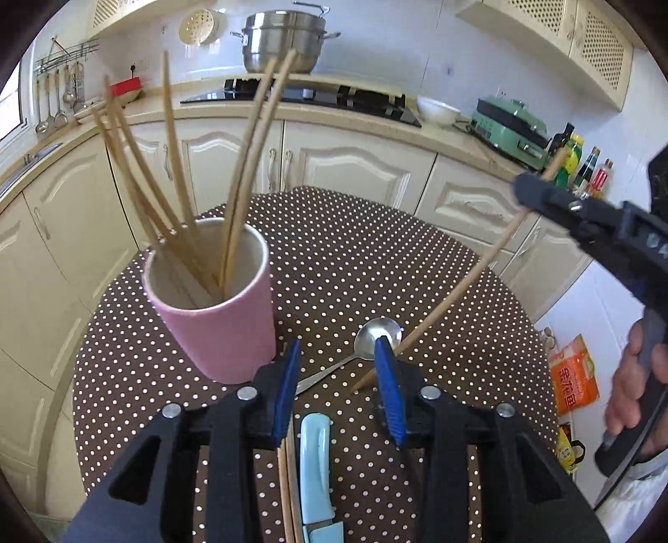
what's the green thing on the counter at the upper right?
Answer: a green kitchen appliance with a lid
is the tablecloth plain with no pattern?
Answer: No, it's covered in white polka dots.
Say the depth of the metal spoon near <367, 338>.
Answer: About 24.5 centimeters from the camera.
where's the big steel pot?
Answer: The steel pot is on the stovetop at the back of the kitchen.
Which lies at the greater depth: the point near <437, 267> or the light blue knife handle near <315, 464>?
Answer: The point near <437, 267>.
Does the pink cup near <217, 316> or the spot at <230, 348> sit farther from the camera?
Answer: The spot at <230, 348> is further away.
